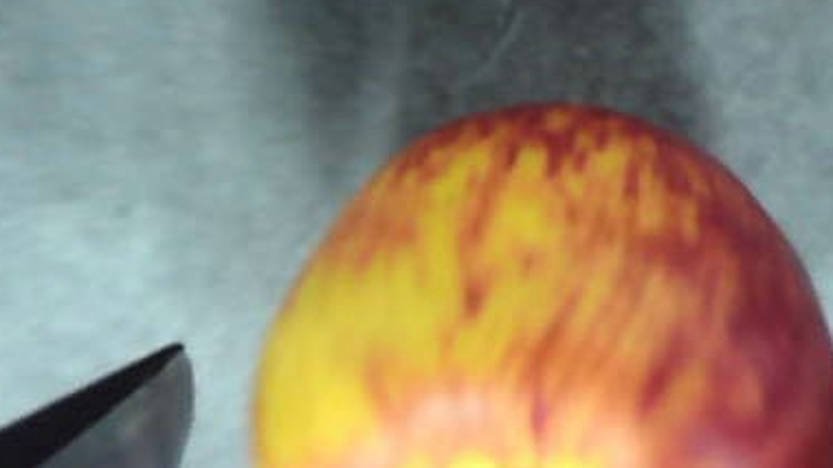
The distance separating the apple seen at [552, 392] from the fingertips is 41 millimetres.
